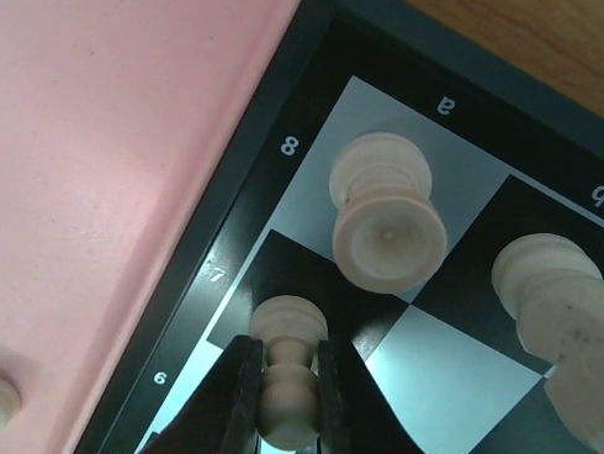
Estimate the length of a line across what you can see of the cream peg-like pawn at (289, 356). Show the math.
Actual size ≈ 2.9 cm
Edge pixels: (289, 296), (289, 449)
Size in the image = 449 - 296 = 153 px
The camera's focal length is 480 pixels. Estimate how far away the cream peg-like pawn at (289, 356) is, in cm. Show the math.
Distance = focal length * actual size / size in the image = 480 * 2.9 / 153 = 9.1 cm
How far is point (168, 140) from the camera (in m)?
0.105
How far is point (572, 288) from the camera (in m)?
0.071
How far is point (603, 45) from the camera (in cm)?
9.1
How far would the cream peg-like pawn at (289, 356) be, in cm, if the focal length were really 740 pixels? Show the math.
Distance = focal length * actual size / size in the image = 740 * 2.9 / 153 = 14.0 cm
